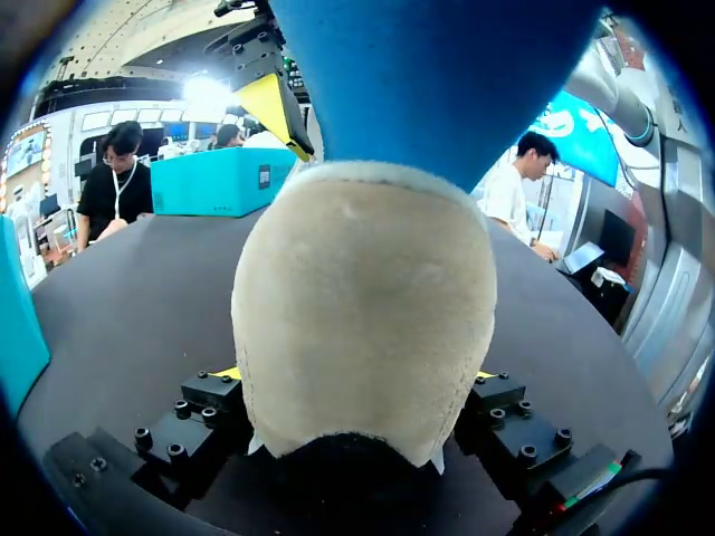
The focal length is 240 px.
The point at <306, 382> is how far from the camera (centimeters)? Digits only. 5
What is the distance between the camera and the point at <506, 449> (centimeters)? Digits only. 4
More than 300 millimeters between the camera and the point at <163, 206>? yes
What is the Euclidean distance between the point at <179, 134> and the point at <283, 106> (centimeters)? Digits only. 648
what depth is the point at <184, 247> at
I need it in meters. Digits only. 0.28
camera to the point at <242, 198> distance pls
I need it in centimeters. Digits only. 41
